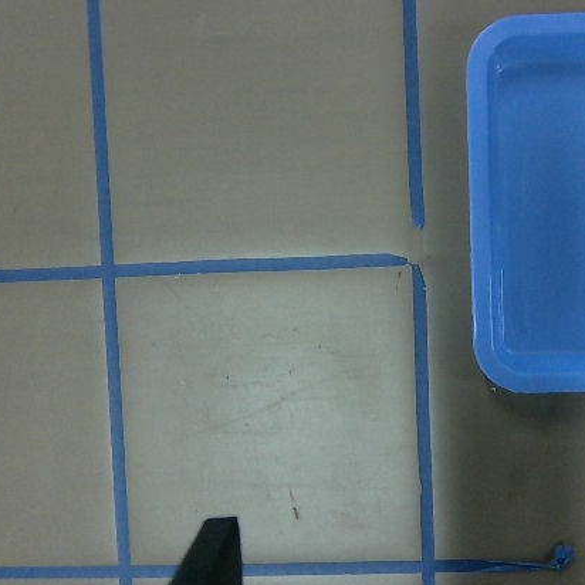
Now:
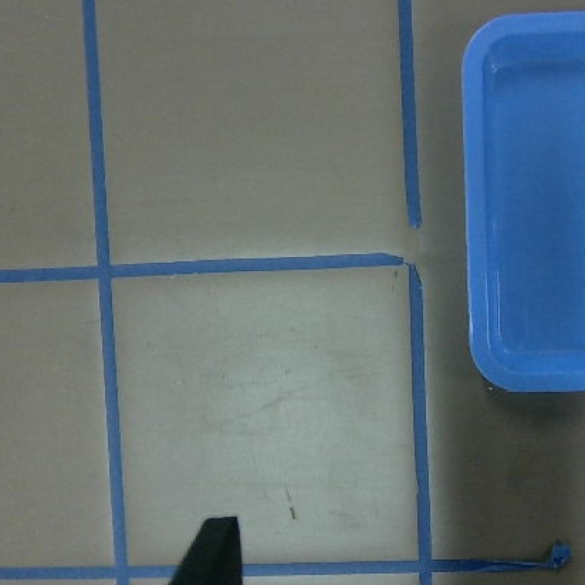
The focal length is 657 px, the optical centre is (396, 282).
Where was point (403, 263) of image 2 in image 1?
[407, 263]
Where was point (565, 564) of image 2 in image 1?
[568, 565]
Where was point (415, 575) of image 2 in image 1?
[418, 575]
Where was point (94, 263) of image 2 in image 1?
[97, 263]
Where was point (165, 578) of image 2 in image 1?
[166, 578]
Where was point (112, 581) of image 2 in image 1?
[115, 580]
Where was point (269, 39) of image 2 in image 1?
[273, 38]
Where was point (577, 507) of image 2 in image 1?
[580, 508]
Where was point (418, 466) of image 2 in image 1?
[421, 466]
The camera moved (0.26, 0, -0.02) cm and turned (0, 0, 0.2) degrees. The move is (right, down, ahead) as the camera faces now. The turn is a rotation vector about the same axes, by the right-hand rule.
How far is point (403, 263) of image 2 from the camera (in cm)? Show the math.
In image 1: (407, 263)
Lens distortion: small
Without the rotation = (407, 263) rotated by (0, 0, -0.2) degrees = (407, 263)
Disparity in x = 407 - 403 = 4 px, too small to triangulate
Depth ≈ 50.2 cm
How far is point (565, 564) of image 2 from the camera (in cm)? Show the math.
In image 1: (568, 565)
Lens distortion: small
Without the rotation = (568, 565) rotated by (0, 0, -0.2) degrees = (569, 564)
Disparity in x = 569 - 565 = 4 px, too small to triangulate
Depth ≈ 50.7 cm
